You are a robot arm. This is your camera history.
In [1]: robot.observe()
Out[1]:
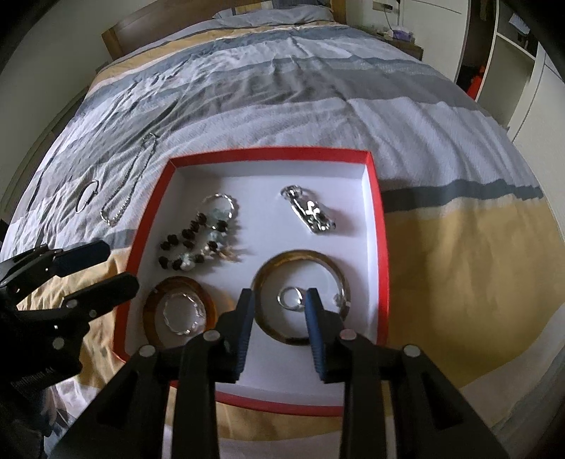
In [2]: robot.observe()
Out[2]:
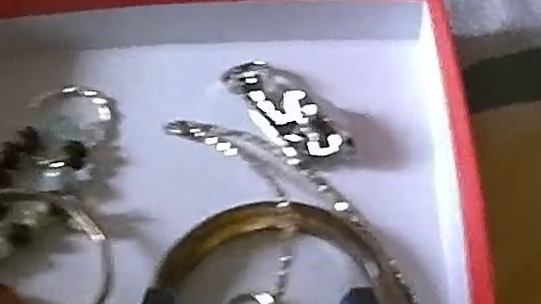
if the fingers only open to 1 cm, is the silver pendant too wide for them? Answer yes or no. Yes.
